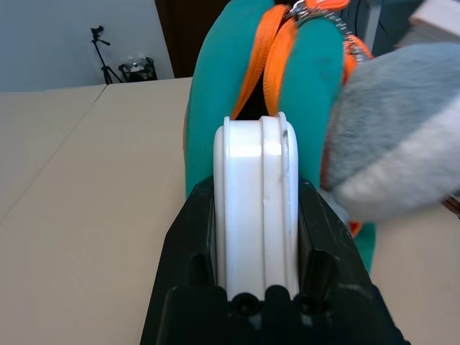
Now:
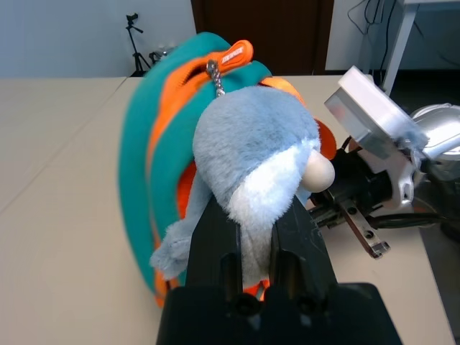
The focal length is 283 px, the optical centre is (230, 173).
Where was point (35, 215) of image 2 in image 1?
[27, 239]
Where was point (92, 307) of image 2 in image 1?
[117, 338]
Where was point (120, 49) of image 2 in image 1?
[87, 63]
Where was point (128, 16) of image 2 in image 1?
[93, 29]
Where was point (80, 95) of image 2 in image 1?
[58, 105]
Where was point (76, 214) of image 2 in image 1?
[77, 233]
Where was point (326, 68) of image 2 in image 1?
hidden
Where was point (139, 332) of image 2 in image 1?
out of view
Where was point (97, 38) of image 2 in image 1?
[61, 53]
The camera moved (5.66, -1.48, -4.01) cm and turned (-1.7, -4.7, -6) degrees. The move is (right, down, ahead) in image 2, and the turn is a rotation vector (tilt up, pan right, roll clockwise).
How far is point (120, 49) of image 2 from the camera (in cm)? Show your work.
Same point in image 1: (87, 63)
Lens distortion: small
Corrected for the turn = (87, 63) rotated by (1.7, 4.7, 6) degrees = (126, 44)
Parallax in x = 126 − 120 = 6 px, too small to triangulate
Estimated depth ≈ 225.0 cm
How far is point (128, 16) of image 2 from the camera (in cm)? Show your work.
Same point in image 1: (93, 29)
Lens distortion: small
Corrected for the turn = (93, 29) rotated by (1.7, 4.7, 6) degrees = (134, 11)
Parallax in x = 134 − 128 = 6 px, too small to triangulate
Estimated depth ≈ 211.1 cm
